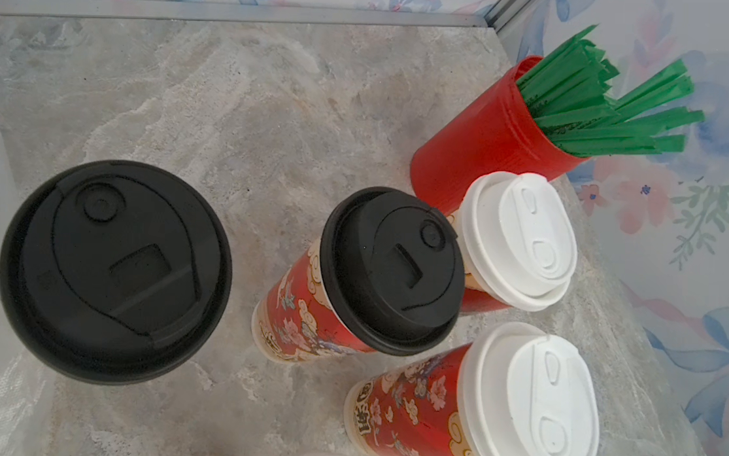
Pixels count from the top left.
Which is farther from the spot the photo was taken from, the spot at (123, 312) or the spot at (36, 60)? The more distant is the spot at (36, 60).
Need the farther of the spot at (161, 87) and the spot at (421, 9) from the camera. The spot at (421, 9) is farther.
How far away from the viewer does the spot at (235, 352) sit? About 0.344 m.
distance camera the spot at (48, 169) Depth: 0.307 m.
